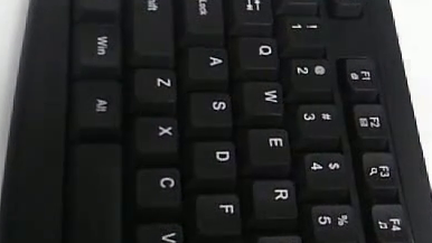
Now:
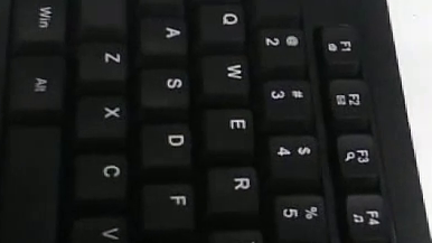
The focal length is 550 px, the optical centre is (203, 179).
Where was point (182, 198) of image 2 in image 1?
[230, 207]
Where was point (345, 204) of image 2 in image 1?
[370, 212]
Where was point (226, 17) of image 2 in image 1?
[262, 48]
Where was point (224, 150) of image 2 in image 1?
[265, 165]
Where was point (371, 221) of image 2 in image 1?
[393, 227]
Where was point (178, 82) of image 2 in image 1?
[222, 104]
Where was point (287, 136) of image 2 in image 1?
[318, 152]
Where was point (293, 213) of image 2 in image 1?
[327, 220]
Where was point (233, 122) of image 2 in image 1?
[271, 140]
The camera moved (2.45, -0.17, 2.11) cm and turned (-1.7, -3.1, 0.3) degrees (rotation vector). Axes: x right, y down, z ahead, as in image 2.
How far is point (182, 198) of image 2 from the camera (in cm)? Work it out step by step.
Match in image 1: (230, 207)
Lens distortion: small
With the camera's turn undone = (230, 207) rotated by (1.7, 3.1, -0.3) degrees = (260, 191)
Parallax in x = 260 - 182 = 78 px
Pixels from centre = 260 - 203 = 57 px
Depth = (focal length * move right - pixels from centre * move ahead) / parallax = (550 * 2.45 - 57 * 2.11) / 78 = (1347.5 - 120.27) / 78 = 1227.23 / 78 = 15.7 cm
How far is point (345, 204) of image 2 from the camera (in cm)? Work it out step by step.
Match in image 1: (370, 212)
Lens distortion: small
With the camera's turn undone = (370, 212) rotated by (1.7, 3.1, -0.3) degrees = (403, 195)
Parallax in x = 403 - 345 = 58 px
Pixels from centre = 403 - 203 = 200 px
Depth = (focal length * move right - pixels from centre * move ahead) / parallax = (550 * 2.45 - 200 * 2.11) / 58 = (1347.5 - 422) / 58 = 925.5 / 58 = 16.0 cm
